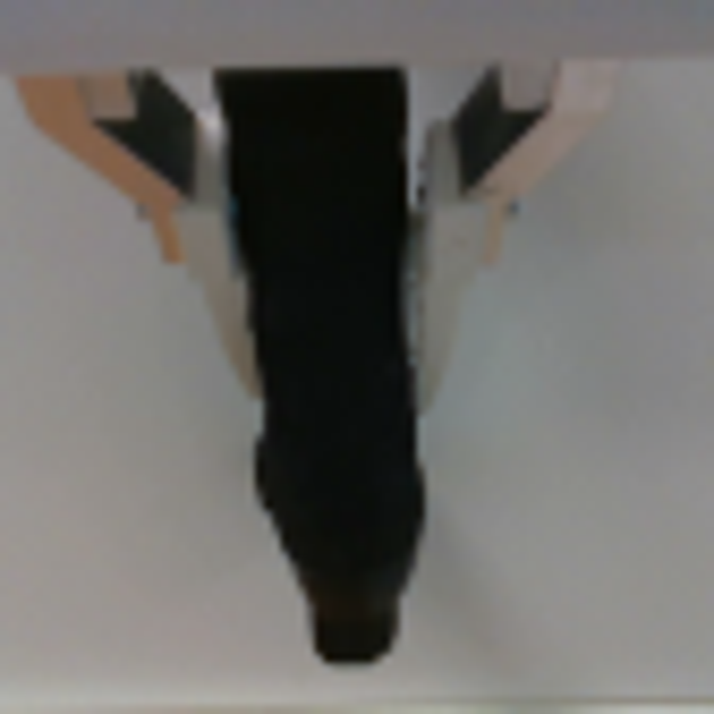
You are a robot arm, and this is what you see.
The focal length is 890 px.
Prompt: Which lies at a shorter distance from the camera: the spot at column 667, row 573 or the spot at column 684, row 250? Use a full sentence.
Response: Of the spot at column 667, row 573 and the spot at column 684, row 250, the lower depth value goes to the spot at column 684, row 250.

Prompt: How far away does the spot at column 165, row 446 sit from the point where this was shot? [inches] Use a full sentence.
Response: From where the picture was taken, the spot at column 165, row 446 is about 12.0 inches away.

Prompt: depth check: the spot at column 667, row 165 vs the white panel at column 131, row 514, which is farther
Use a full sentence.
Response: Of the spot at column 667, row 165 and the white panel at column 131, row 514, the one farther from the camera is the white panel at column 131, row 514.

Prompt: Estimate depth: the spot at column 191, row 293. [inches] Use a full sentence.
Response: From where the picture was taken, the spot at column 191, row 293 is about 11.1 inches away.

